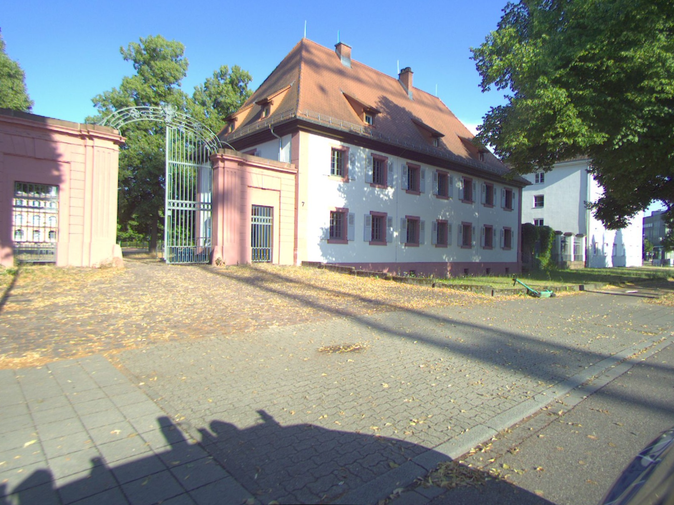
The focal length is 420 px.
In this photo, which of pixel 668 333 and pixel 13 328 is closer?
pixel 13 328

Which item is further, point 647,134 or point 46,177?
point 647,134

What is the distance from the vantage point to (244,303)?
28.4 ft

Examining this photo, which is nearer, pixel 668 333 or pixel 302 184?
pixel 668 333

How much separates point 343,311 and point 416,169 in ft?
60.1

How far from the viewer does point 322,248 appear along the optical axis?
19.8 m

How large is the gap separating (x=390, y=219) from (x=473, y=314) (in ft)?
47.1

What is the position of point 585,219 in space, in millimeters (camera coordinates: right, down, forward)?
(27114, -3514, 47362)

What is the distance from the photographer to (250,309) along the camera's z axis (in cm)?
808

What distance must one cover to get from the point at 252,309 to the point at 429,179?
64.5 feet

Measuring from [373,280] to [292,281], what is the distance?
3.32m

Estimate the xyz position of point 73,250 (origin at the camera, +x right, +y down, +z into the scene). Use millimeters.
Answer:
(-8350, -72, 12821)

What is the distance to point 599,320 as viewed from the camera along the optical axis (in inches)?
373

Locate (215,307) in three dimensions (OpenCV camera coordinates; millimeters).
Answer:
(-2394, 1046, 8130)

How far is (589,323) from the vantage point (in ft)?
28.7

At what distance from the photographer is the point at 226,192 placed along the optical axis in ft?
53.5

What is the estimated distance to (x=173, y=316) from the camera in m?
7.18

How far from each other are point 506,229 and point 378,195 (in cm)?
1471

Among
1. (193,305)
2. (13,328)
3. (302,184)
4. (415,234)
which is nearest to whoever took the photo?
(13,328)

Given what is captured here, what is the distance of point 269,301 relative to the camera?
8971 millimetres

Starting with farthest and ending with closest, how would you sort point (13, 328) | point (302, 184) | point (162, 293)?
1. point (302, 184)
2. point (162, 293)
3. point (13, 328)

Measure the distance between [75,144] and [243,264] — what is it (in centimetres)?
697

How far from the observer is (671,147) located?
49.1 ft
